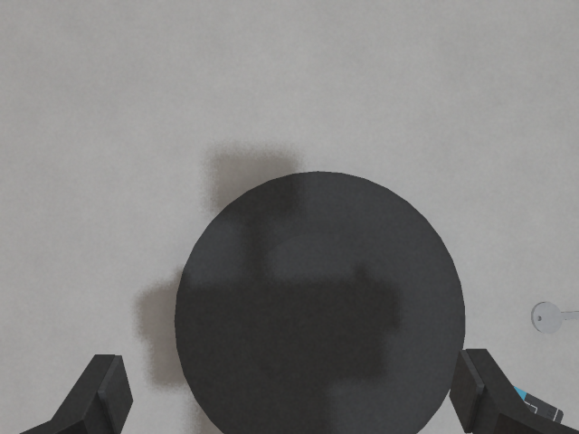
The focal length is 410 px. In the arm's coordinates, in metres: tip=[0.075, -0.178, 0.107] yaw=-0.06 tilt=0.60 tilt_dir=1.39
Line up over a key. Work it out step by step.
Key: at (549, 317)
Going straight down, the gripper lands at: (270, 316)
Gap right in the picture ≈ 0.222 m
Gap up in the picture ≈ -0.007 m
Picture right, in the arm's axes = (cos(yaw), sin(yaw)) = (cos(-0.06), sin(-0.06)) = (0.998, -0.060)
Picture up, in the arm's axes = (-sin(yaw), cos(yaw)) = (0.060, 0.998)
Move = gap right · picture right + gap up · picture up = 0.222 · (0.998, -0.060) + (-0.007) · (0.060, 0.998) = (0.221, -0.020) m
New position = tip + move = (0.075, -0.178) + (0.221, -0.020) = (0.296, -0.198) m
Distance to move = √(0.221² + (-0.020)²) = 0.222 m
Already lined up (within 0.02 m)? 0.222 ≥ 0.02, so no
